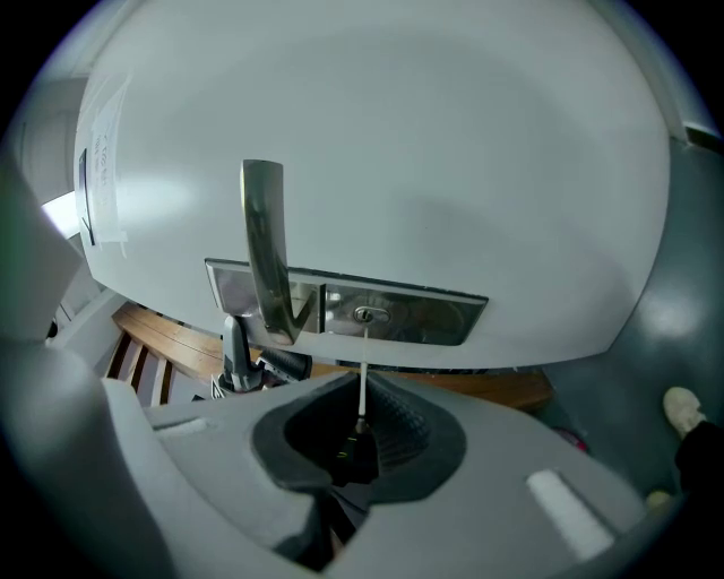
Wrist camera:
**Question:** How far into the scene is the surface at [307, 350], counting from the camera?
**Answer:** 21.4 centimetres

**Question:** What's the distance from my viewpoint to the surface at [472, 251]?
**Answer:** 15.2 centimetres

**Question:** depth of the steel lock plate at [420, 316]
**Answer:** 17.7 centimetres

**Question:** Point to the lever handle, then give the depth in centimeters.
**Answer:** [264, 242], 8.9 centimetres

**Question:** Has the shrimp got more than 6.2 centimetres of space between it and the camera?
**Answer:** shrimp not visible

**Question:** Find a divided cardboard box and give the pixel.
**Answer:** divided cardboard box not visible

